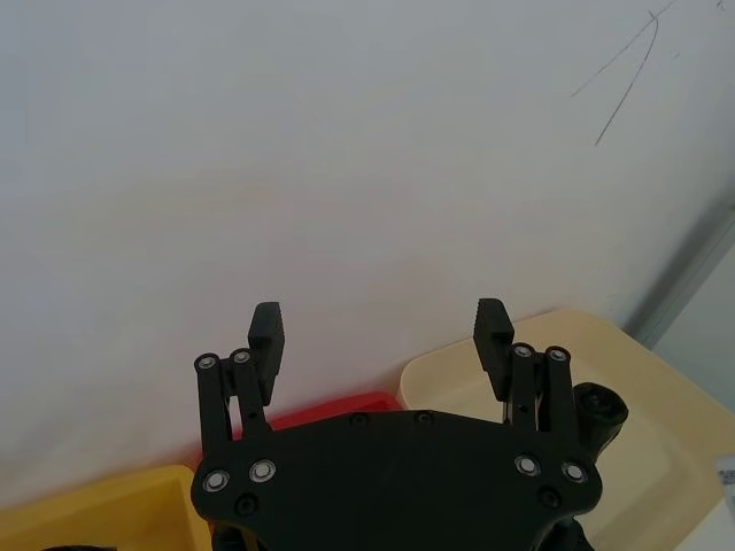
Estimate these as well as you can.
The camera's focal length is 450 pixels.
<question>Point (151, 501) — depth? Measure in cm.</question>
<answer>Close to 32.2 centimetres.</answer>
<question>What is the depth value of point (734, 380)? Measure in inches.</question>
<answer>I'd say 30.8 inches.</answer>
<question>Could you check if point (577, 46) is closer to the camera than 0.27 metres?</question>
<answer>no</answer>
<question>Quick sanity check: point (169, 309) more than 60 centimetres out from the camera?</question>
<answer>no</answer>
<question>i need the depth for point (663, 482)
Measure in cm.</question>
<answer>I'd estimate 52.9 centimetres.</answer>
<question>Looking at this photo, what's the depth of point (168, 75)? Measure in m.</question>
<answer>That's 0.200 metres.</answer>
